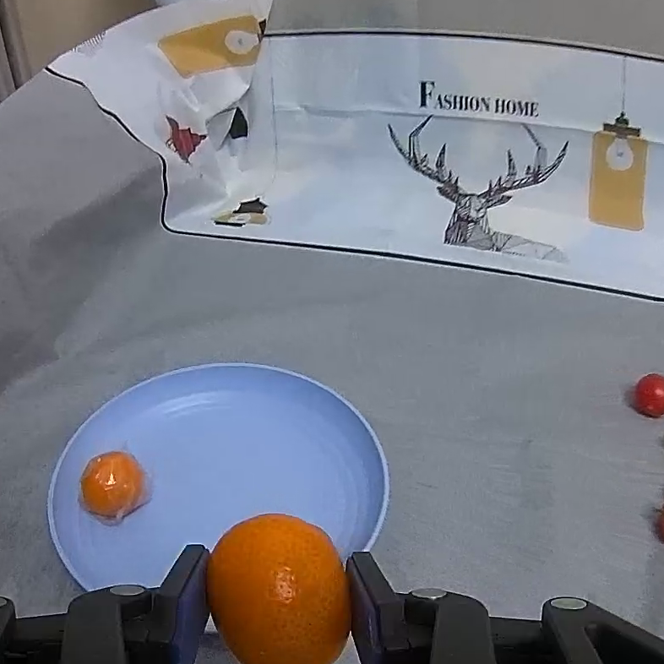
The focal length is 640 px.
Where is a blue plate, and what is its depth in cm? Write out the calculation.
Pixel: (226, 441)
Edges: (48, 496), (379, 444)
Apparent size = sqrt((379 - 48)**2 + (496 - 444)**2) = 335 px
True size ~ 19.9 cm
Depth = focal length * true size / apparent size = 640 * 19.9 / 335 = 38.0 cm
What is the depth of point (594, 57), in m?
0.507
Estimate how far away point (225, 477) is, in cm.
38.5
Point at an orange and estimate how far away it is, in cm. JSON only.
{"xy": [278, 594], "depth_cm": 12.1}
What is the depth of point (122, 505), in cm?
35.6
